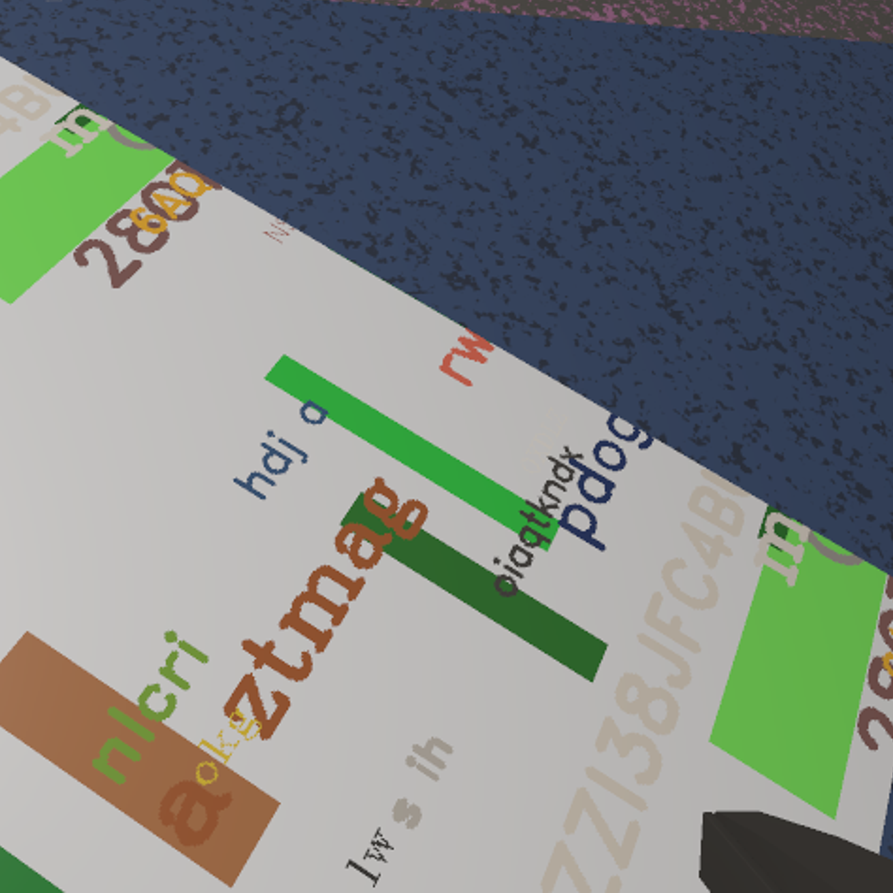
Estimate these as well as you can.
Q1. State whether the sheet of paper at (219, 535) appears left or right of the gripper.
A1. Left

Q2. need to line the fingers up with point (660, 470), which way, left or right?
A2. Right

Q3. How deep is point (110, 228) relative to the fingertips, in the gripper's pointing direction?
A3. About 3.7 in

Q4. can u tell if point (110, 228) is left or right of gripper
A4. Left

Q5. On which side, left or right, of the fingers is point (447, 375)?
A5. Right

